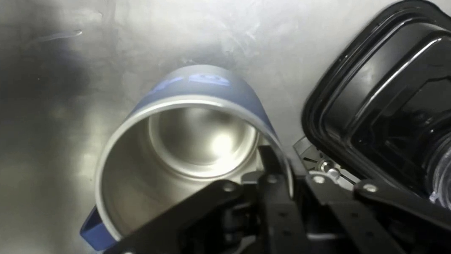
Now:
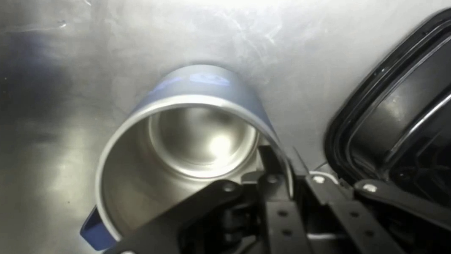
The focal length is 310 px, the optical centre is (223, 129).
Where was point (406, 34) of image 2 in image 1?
[363, 26]
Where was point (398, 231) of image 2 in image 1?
on the gripper
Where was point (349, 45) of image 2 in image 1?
[317, 37]
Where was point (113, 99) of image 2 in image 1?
[124, 92]
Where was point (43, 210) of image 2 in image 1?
[70, 187]
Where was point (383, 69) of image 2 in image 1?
[346, 56]
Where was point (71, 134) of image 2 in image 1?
[90, 122]
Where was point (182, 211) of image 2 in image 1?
on the gripper
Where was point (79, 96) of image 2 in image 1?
[95, 91]
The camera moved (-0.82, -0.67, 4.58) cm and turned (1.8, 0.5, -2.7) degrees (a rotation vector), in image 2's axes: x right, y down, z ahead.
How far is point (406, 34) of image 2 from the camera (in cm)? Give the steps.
Match in image 1: (363, 26)
Lens distortion: small
Without the rotation = (363, 26) rotated by (-1.8, -0.5, 2.7) degrees = (363, 44)
Parallax in x = 363 - 406 = -43 px
Pixels from centre = 363 - 223 = 140 px
Depth = (focal length * move right - pixels from centre * move ahead) / parallax = (310 * (-0.82) - 140 * 4.58) / (-43) = (-254.2 - 641.2) / (-43) = -895.4 / (-43) = 20.8 cm
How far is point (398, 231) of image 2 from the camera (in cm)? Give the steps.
Match in image 1: it moves with the camera, so can't triangulate
Depth ≈ 11.1 cm
